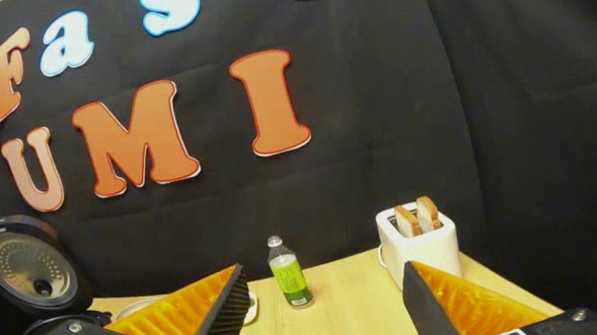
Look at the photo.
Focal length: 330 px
<question>Give me the range from the camera to the spot at (x=425, y=124). I need it in centimetres. A rough figure will do.</question>
<answer>85 centimetres</answer>
<question>How far off is the spot at (x=535, y=129) from the spot at (x=425, y=124) (centimetres)? A rough figure will do.</question>
<answer>32 centimetres</answer>
<question>Which of the two, the spot at (x=120, y=166) or the spot at (x=535, y=129), is further from the camera?</question>
<answer>the spot at (x=120, y=166)</answer>
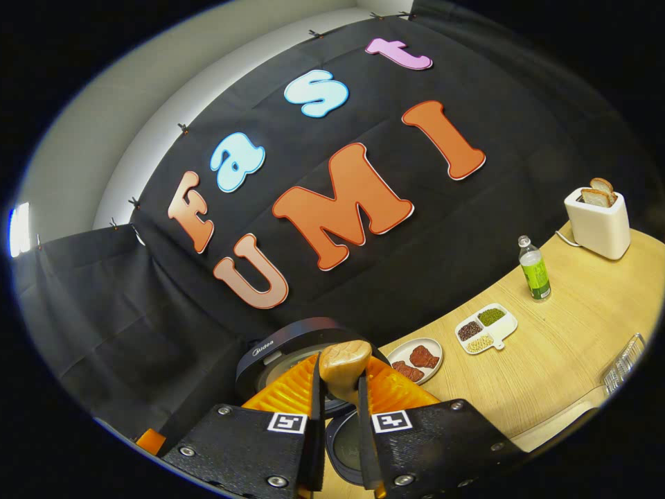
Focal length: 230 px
<question>Give me the range from the camera to the divided dish at pixel (x=485, y=327). I need it in centimetres. A rough figure will do.</question>
<answer>45 centimetres</answer>
<question>How far off is the divided dish at pixel (x=485, y=327) from the wooden spoon at pixel (x=344, y=366) (centimetres)? A rough figure will do.</question>
<answer>56 centimetres</answer>
<question>Which of the two, the wooden spoon at pixel (x=344, y=366) or the spot at (x=427, y=143), is further from the camera?</question>
<answer>the spot at (x=427, y=143)</answer>
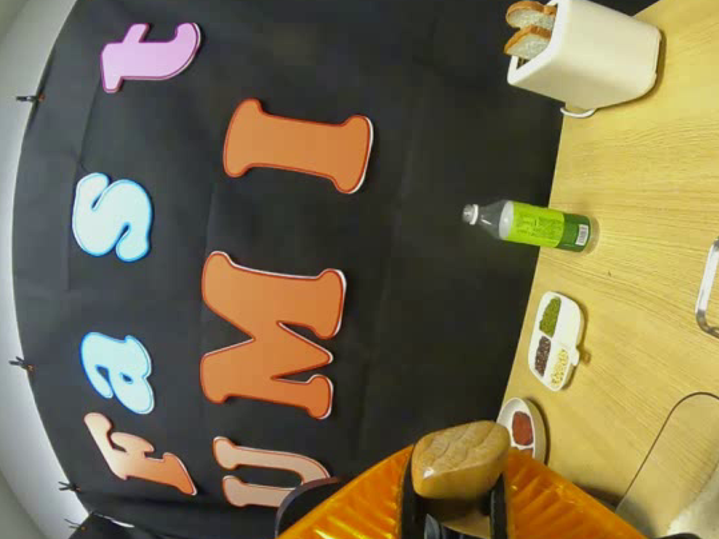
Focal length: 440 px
<question>Give me the range from the camera to the wooden spoon at pixel (x=458, y=462). I need it in centimetres. A rough figure will do.</question>
<answer>11 centimetres</answer>
<question>How far off is the wooden spoon at pixel (x=458, y=462) from the spot at (x=675, y=259) (centimetres)? A rough figure will do.</question>
<answer>42 centimetres</answer>
<question>Which of the two, the spot at (x=408, y=508) or the spot at (x=476, y=240), is further from the camera?</question>
<answer>the spot at (x=476, y=240)</answer>
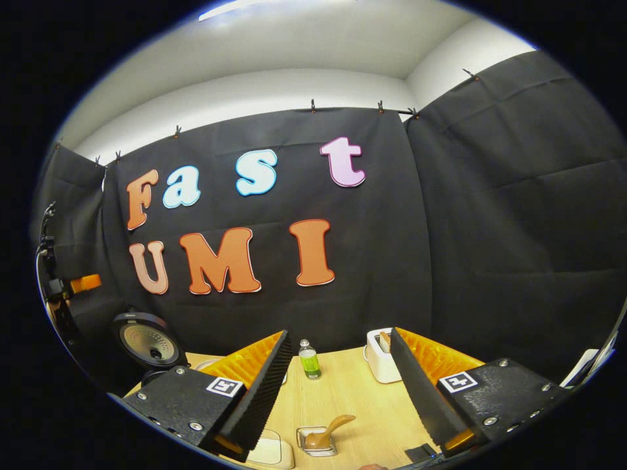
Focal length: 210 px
<question>Give me the range from the camera to the white toaster at pixel (x=381, y=355). I need it in centimetres. A rough figure will do.</question>
<answer>49 centimetres</answer>
<question>How far off is the green bottle at pixel (x=309, y=360) from the white toaster at pixel (x=381, y=355) (centimetres)? A rough figure will do.</question>
<answer>25 centimetres</answer>
<question>Which of the two, the spot at (x=294, y=361) or the spot at (x=375, y=361), is further from the camera?</question>
<answer>the spot at (x=294, y=361)</answer>
